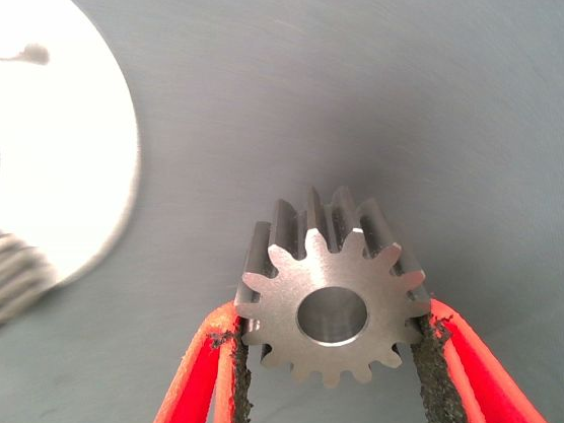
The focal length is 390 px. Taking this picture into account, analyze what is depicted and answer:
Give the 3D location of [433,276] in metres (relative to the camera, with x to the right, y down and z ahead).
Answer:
(0.065, 0.028, 0.166)

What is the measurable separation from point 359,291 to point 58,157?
12.7 centimetres

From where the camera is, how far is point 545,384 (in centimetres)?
17.9

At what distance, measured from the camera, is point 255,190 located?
0.158 metres

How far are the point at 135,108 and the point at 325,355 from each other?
116 millimetres

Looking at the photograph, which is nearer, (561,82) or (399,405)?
(561,82)

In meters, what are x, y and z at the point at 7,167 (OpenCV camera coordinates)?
(-0.105, -0.017, 0.151)

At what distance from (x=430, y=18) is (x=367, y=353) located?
0.118 metres

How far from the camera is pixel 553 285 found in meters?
0.165

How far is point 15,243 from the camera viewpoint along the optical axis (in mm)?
160

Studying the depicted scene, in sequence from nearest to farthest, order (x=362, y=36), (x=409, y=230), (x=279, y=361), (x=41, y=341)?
(x=279, y=361), (x=362, y=36), (x=409, y=230), (x=41, y=341)

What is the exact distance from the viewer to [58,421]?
0.199m

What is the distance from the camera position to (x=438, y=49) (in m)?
0.140

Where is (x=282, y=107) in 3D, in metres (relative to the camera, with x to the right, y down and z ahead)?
(0.000, -0.039, 0.148)

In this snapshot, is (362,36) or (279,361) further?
(362,36)

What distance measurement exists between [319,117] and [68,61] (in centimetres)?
9.1

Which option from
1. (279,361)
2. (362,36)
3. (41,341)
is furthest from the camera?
(41,341)

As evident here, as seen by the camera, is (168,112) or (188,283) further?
(188,283)

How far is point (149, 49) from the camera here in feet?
0.471

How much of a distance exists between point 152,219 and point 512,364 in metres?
0.176

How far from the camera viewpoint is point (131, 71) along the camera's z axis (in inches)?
5.75

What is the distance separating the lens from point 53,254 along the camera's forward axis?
161 millimetres

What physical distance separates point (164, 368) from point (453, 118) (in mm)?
168
